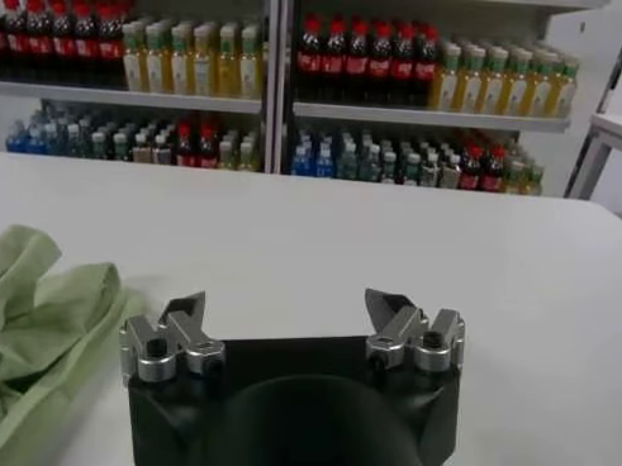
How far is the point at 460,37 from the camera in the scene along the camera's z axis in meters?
1.487

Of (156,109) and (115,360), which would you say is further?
(156,109)

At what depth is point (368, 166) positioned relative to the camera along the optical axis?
137.9cm

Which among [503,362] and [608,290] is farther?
[608,290]

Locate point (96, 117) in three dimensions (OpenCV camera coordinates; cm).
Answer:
(-77.3, -41.8, 146.3)

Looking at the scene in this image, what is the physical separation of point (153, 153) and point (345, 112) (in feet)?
2.103

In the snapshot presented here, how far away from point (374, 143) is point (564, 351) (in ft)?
4.111

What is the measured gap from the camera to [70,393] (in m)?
0.246

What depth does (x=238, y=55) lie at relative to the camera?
4.213 ft

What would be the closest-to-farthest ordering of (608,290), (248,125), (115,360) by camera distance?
(115,360) < (608,290) < (248,125)

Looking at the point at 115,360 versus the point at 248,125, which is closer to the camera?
the point at 115,360

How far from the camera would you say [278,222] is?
460mm

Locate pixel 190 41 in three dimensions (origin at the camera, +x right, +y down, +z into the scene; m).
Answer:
(-0.372, -0.592, 1.265)

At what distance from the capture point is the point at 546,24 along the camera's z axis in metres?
1.494

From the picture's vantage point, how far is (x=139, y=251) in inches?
15.18

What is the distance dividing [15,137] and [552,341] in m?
1.593

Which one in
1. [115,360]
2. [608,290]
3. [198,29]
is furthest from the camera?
[198,29]

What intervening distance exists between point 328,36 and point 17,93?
3.190 ft

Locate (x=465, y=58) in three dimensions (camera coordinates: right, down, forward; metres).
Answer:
(0.466, -0.526, 1.266)

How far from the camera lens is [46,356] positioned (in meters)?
0.257

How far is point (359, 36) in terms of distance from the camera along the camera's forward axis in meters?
1.243

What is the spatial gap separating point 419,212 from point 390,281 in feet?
0.523

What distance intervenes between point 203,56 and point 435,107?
28.94 inches
